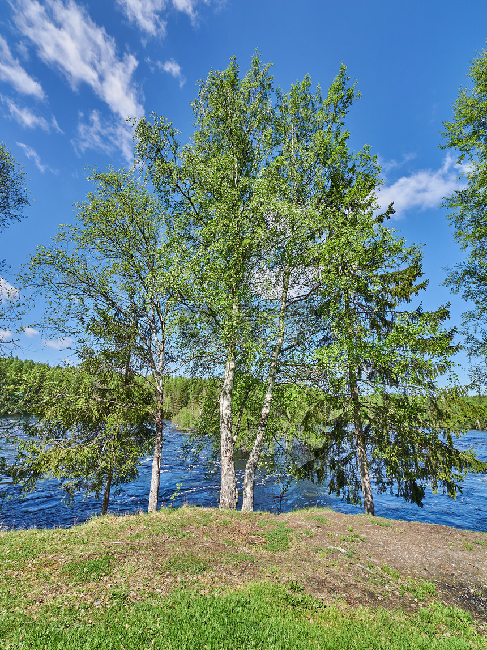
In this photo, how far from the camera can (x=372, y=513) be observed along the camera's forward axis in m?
11.9

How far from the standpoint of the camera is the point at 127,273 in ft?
40.8

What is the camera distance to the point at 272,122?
1338 centimetres

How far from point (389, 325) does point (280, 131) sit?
11210 mm

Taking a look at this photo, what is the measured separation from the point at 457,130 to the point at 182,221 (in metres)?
14.4

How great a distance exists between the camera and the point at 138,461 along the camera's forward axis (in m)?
11.7

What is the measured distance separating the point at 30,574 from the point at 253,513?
23.3ft

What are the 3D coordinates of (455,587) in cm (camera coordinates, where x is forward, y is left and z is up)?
(611, -488, -603)

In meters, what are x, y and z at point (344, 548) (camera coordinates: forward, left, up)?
(7.55, -2.86, -6.36)

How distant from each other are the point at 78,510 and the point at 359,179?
24644mm

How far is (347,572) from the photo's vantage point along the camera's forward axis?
641cm

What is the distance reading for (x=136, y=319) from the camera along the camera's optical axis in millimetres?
13117

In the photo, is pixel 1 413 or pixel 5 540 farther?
pixel 1 413

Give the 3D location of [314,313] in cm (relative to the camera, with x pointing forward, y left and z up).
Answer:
(1205, -323, 51)

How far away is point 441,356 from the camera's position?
36.2ft

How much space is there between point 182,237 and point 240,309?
4034 millimetres

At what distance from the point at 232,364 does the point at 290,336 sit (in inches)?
133

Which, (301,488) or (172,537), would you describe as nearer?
(172,537)

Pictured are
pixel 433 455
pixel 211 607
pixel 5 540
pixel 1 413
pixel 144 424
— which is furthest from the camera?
pixel 144 424

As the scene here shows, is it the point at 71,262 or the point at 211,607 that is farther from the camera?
the point at 71,262

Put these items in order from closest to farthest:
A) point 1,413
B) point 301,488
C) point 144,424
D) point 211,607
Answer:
point 211,607 < point 1,413 < point 144,424 < point 301,488

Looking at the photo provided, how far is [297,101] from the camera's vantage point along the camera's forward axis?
520 inches

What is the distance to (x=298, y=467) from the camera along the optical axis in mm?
13531
